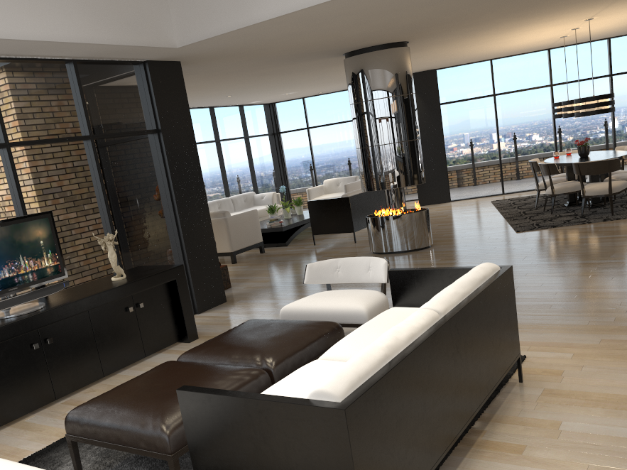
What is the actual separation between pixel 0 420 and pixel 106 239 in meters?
1.76

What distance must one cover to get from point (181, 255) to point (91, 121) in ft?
5.48

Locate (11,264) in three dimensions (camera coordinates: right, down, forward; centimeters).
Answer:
(-231, 23, 479)

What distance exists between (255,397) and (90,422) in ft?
4.43

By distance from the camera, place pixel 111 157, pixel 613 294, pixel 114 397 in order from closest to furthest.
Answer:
pixel 114 397 → pixel 613 294 → pixel 111 157

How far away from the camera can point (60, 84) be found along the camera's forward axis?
19.1 feet

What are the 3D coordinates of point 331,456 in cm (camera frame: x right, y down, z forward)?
(7, 78, 216)

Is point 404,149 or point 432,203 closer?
point 404,149

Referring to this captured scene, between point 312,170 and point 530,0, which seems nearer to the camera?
point 530,0

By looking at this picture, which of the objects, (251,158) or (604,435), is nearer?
(604,435)

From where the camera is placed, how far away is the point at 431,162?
1333 cm

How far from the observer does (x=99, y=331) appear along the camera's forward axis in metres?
5.15

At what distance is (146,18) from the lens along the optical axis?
5888 mm

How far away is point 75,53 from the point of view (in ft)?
18.6

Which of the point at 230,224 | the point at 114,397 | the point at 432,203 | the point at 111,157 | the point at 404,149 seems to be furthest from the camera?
the point at 432,203

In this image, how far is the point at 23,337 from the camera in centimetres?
460

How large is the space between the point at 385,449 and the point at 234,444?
0.59 meters

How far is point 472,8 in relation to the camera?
6661mm

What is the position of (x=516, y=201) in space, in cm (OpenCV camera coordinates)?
(380, -62, 1180)

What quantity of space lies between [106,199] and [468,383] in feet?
13.9

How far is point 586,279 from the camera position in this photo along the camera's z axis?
19.4 ft

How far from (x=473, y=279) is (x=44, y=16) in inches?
153

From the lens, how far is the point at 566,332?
15.1 feet
